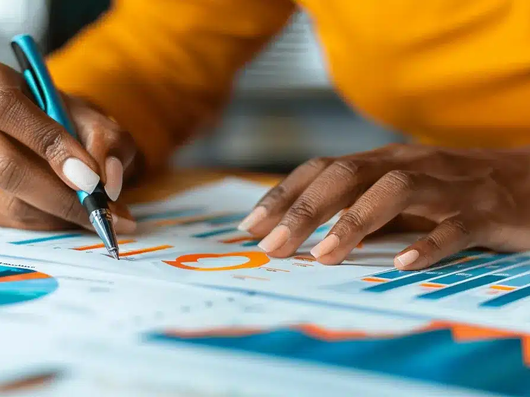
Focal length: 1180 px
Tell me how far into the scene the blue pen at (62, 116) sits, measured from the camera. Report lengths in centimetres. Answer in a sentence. From where the picture was taken, the blue pen at (62, 116) is about 61.7 centimetres away.
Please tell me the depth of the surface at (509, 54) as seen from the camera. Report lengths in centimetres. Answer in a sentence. Relative to the camera, the surface at (509, 54) sits at a depth of 79.3 centimetres.
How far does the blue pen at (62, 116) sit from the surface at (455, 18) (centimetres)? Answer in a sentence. The segment joining the surface at (455, 18) and the blue pen at (62, 116) has a length of 30.9 centimetres.
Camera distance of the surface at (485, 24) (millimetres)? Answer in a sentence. Measured from the camera, the surface at (485, 24) is 801 millimetres away.
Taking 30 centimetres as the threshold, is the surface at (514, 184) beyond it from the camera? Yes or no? Yes.
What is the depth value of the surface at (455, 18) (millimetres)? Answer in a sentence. The camera sees the surface at (455, 18) at a depth of 805 millimetres.
